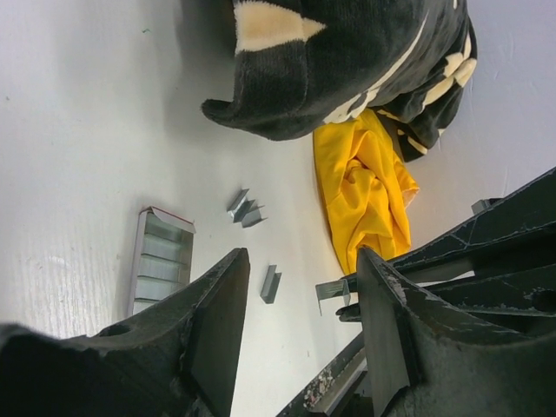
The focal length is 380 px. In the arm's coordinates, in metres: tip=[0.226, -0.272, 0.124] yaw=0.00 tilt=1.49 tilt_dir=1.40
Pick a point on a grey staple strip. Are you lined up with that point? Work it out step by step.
Grey staple strip: pixel (330, 291)
Spot straight below the gripper: (96, 292)
Offset right in the picture ≈ 0.029 m
Offset up in the picture ≈ -0.007 m
Picture right, in the arm's axes = (cos(yaw), sin(yaw)) = (cos(0.00), sin(0.00)) = (1.000, 0.000)
Picture up, in the arm's axes = (-sin(yaw), cos(yaw)) = (0.000, 1.000)
Move = offset right × picture right + offset up × picture up = 0.029 × (1.000, 0.000) + (-0.007) × (0.000, 1.000) = (0.029, -0.007) m
New position = tip + move = (0.226, -0.272) + (0.029, -0.007) = (0.255, -0.279) m
Distance to move = √(0.029² + (-0.007)²) = 0.030 m
Lined up (within 0.02 m)? 0.030 ≥ 0.02, so no
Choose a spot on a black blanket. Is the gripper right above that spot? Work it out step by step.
Black blanket: pixel (324, 61)
Spot straight below the gripper: (96, 292)
Offset right in the picture ≈ 0.030 m
Offset up in the picture ≈ 0.145 m
Picture right, in the arm's axes = (cos(yaw), sin(yaw)) = (cos(0.00), sin(0.00)) = (1.000, 0.000)
Picture up, in the arm's axes = (-sin(yaw), cos(yaw)) = (0.000, 1.000)
Move = offset right × picture right + offset up × picture up = 0.030 × (1.000, 0.000) + 0.145 × (0.000, 1.000) = (0.030, 0.145) m
New position = tip + move = (0.226, -0.272) + (0.030, 0.145) = (0.256, -0.127) m
Distance to move = √(0.030² + 0.145²) = 0.148 m
Lined up (within 0.02 m)? 0.148 ≥ 0.02, so no
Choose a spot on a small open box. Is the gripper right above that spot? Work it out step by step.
Small open box: pixel (161, 261)
Spot straight below the gripper: (96, 292)
Offset right in the picture ≈ 0.033 m
Offset up in the picture ≈ 0.027 m
Picture right, in the arm's axes = (cos(yaw), sin(yaw)) = (cos(0.00), sin(0.00)) = (1.000, 0.000)
Picture up, in the arm's axes = (-sin(yaw), cos(yaw)) = (0.000, 1.000)
Move = offset right × picture right + offset up × picture up = 0.033 × (1.000, 0.000) + 0.027 × (0.000, 1.000) = (0.033, 0.027) m
New position = tip + move = (0.226, -0.272) + (0.033, 0.027) = (0.259, -0.245) m
Distance to move = √(0.033² + 0.027²) = 0.043 m
Lined up (within 0.02 m)? 0.043 ≥ 0.02, so no
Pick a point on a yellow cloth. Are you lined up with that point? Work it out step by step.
Yellow cloth: pixel (368, 186)
Spot straight below the gripper: (96, 292)
Offset right in the picture ≈ 0.316 m
Offset up in the picture ≈ 0.225 m
Picture right, in the arm's axes = (cos(yaw), sin(yaw)) = (cos(0.00), sin(0.00)) = (1.000, 0.000)
Picture up, in the arm's axes = (-sin(yaw), cos(yaw)) = (0.000, 1.000)
Move = offset right × picture right + offset up × picture up = 0.316 × (1.000, 0.000) + 0.225 × (0.000, 1.000) = (0.316, 0.225) m
New position = tip + move = (0.226, -0.272) + (0.316, 0.225) = (0.542, -0.047) m
Distance to move = √(0.316² + 0.225²) = 0.388 m
Lined up (within 0.02 m)? 0.388 ≥ 0.02, so no
